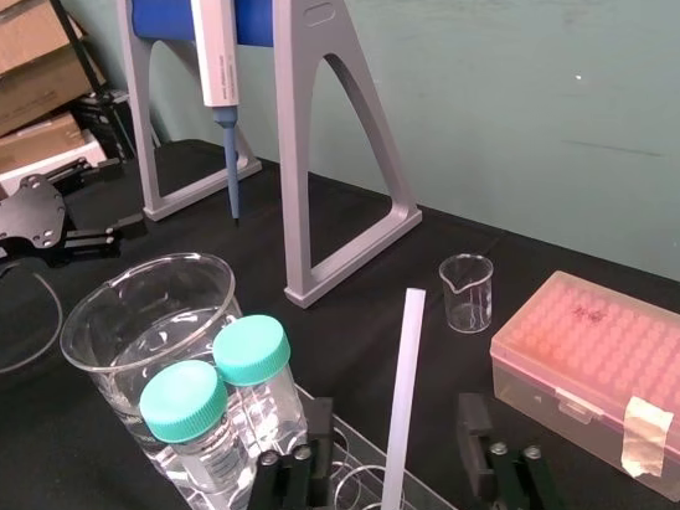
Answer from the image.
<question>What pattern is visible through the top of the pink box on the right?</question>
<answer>A regular grid of small round shapes is visible through the top of the box.</answer>
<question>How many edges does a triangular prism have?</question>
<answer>A triangular prism has nine edges.</answer>
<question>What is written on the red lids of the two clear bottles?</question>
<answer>The lids are teal, not red.</answer>
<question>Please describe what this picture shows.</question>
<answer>The picture shows a laboratory-style workspace on a black surface, with a pipette hanging from a stand, glass beakers, two capped bottles, a pink-lidded box and parts of robotic grippers.</answer>
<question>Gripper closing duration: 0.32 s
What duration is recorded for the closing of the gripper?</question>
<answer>The recorded gripper closing duration is 0.32 s.</answer>
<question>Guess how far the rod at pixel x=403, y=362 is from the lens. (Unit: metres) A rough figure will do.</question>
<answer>About 0.17 m.</answer>
